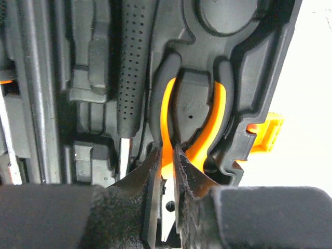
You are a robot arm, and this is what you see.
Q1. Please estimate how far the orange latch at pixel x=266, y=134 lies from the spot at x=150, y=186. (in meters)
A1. 0.133

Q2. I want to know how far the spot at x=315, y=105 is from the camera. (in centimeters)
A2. 17.0

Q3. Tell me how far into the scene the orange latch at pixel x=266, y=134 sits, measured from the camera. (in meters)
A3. 0.175

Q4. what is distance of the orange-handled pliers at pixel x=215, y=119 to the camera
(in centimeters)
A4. 13.3

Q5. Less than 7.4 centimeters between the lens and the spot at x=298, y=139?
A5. No.

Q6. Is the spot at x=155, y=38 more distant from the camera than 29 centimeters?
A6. No.

